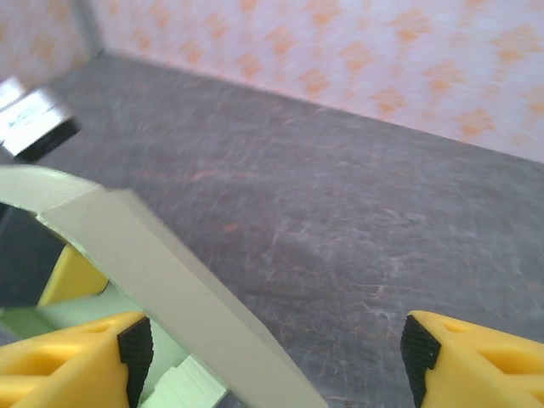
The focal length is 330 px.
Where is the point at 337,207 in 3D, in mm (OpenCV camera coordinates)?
(84, 9, 455)

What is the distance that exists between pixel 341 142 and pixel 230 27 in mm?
316

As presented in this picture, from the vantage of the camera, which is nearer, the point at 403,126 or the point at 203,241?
the point at 203,241

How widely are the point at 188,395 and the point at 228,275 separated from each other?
150 mm

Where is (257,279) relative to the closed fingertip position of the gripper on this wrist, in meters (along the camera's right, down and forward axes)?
(-0.021, 0.053, 0.283)

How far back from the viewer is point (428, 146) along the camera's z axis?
0.556m

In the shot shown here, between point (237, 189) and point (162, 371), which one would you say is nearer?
point (162, 371)

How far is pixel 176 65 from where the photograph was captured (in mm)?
747

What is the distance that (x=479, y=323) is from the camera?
344 millimetres

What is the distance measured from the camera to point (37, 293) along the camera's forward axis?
0.179 meters

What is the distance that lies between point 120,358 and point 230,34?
26.58 inches

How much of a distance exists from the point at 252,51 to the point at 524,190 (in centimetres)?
52.3

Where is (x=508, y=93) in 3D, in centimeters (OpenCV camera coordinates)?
(35.0, -16.2, 49.4)

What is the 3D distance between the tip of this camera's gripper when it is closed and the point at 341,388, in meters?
0.254

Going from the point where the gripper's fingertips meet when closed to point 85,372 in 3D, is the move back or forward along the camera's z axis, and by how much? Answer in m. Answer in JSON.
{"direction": "back", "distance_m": 0.031}

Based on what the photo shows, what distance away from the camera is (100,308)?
0.221 m

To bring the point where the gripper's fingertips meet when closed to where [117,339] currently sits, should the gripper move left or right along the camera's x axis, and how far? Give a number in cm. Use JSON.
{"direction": "left", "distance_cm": 3.6}

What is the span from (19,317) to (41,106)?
12.9 cm

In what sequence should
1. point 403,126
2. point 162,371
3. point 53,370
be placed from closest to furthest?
point 53,370 → point 162,371 → point 403,126

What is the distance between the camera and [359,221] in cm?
43.8

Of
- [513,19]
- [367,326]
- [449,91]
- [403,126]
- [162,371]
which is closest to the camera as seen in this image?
[162,371]

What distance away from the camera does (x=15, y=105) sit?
195mm

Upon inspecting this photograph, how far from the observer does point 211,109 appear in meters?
0.621

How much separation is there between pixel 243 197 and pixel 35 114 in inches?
11.33

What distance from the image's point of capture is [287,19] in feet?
1.889

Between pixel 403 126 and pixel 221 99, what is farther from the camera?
pixel 221 99

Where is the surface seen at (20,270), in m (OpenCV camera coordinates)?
(-0.136, 0.037, 0.175)
